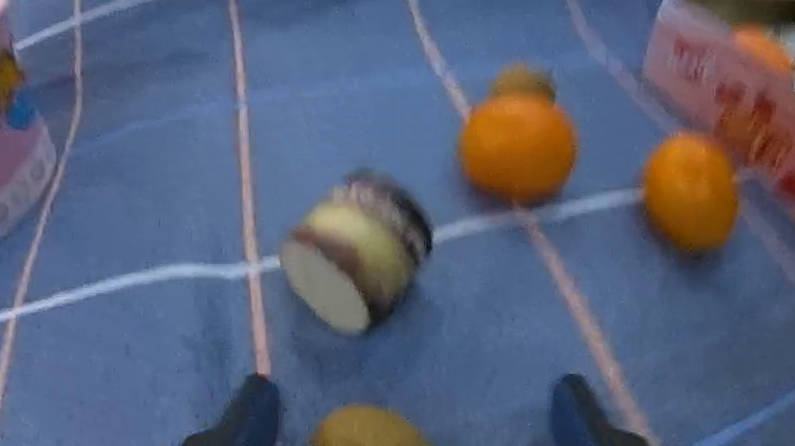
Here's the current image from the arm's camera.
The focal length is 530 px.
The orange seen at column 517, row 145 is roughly 4 cm across.
